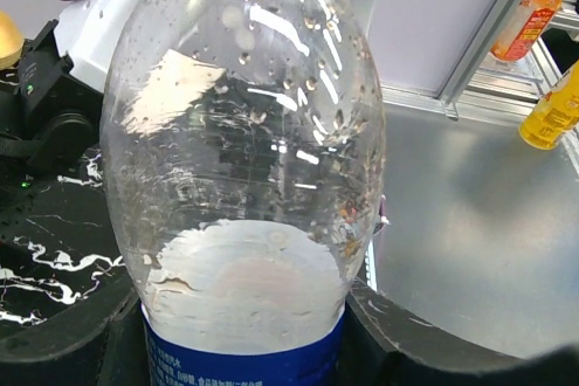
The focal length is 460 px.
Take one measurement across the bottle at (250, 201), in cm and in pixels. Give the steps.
Actual size ≈ 5.2 cm
Endpoints: (108, 201), (379, 201)
Apparent size = 379 - 108 = 271 px
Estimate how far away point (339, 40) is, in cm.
7.7
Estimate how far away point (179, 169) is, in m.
0.077
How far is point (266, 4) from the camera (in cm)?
7.3
